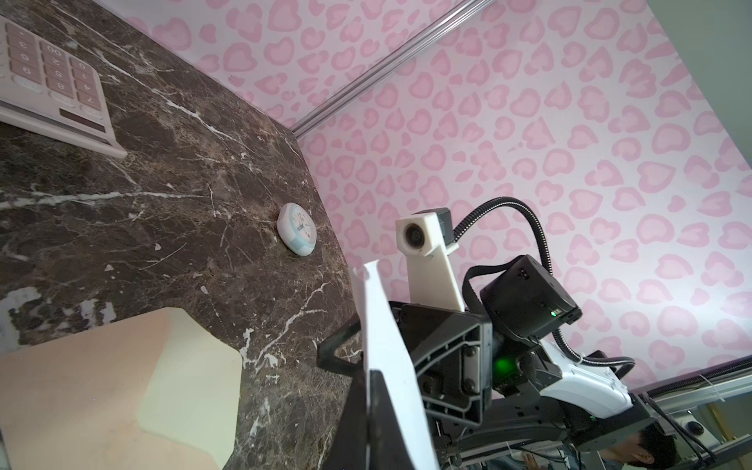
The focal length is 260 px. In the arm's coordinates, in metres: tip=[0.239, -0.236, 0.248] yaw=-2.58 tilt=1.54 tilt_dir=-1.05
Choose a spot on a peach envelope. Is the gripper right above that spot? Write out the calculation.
Peach envelope: pixel (81, 386)
Going straight down, the gripper lands: below the picture
Gap right in the picture ≈ -0.024 m
Gap up in the picture ≈ 0.065 m
Picture right, in the arm's axes = (cos(yaw), sin(yaw)) = (cos(-2.58), sin(-2.58)) = (-0.846, -0.533)
Picture up, in the arm's axes = (-sin(yaw), cos(yaw)) = (0.533, -0.846)
Move = gap right × picture right + gap up × picture up = -0.024 × (-0.846, -0.533) + 0.065 × (0.533, -0.846) = (0.055, -0.042) m
New position = tip + move = (0.239, -0.236) + (0.055, -0.042) = (0.294, -0.278) m
Length of the move = √(0.055² + (-0.042)²) = 0.069 m
Lined up (within 0.02 m)? 0.069 ≥ 0.02, so no
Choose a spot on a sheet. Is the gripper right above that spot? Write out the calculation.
Sheet: pixel (385, 346)
Going straight down, the gripper lands: below the picture
Gap right in the picture ≈ 0.002 m
Gap up in the picture ≈ 0.014 m
Picture right, in the arm's axes = (cos(yaw), sin(yaw)) = (cos(-2.58), sin(-2.58)) = (-0.846, -0.533)
Picture up, in the arm's axes = (-sin(yaw), cos(yaw)) = (0.533, -0.846)
Move = gap right × picture right + gap up × picture up = 0.002 × (-0.846, -0.533) + 0.014 × (0.533, -0.846) = (0.006, -0.013) m
New position = tip + move = (0.239, -0.236) + (0.006, -0.013) = (0.245, -0.249) m
Length of the move = √(0.006² + (-0.013)²) = 0.014 m
Lined up (within 0.02 m)? 0.014 < 0.02, so yes
